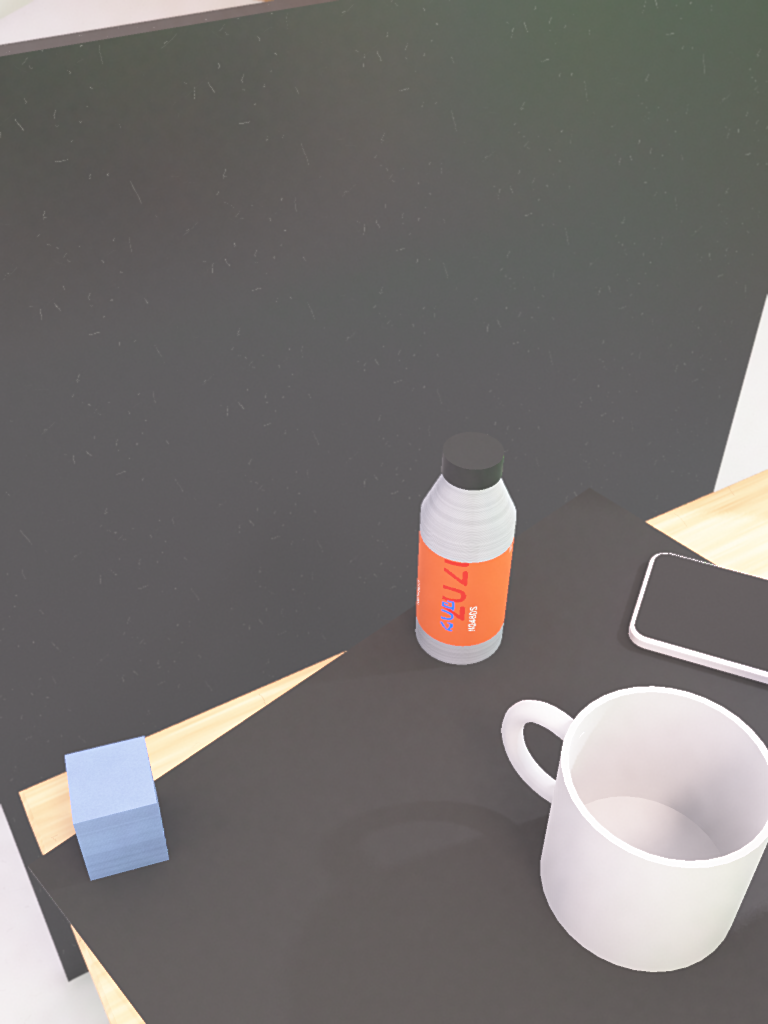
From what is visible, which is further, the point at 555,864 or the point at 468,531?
the point at 468,531

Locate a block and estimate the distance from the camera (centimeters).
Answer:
[115, 808], 47.6 centimeters

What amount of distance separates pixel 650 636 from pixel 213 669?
0.527 meters

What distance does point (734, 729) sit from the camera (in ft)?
1.542

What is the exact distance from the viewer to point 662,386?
3.724 ft

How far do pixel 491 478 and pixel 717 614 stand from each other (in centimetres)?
18.0

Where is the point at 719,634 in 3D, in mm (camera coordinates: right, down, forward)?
(186, 68, 607)

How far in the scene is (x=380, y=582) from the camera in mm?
1081

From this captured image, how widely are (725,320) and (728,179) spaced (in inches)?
6.60

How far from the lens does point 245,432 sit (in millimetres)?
878

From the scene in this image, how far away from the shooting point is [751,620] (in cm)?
61.5

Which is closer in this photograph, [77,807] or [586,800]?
[77,807]

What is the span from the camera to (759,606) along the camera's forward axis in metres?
0.624

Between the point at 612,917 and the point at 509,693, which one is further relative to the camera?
the point at 509,693

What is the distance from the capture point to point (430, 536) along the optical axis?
55.1cm

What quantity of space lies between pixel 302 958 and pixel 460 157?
59.2 centimetres

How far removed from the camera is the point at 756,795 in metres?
0.465

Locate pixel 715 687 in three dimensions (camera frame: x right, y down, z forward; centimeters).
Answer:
(17.9, 9.5, 58.9)

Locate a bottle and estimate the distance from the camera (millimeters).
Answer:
(465, 552), 544 millimeters
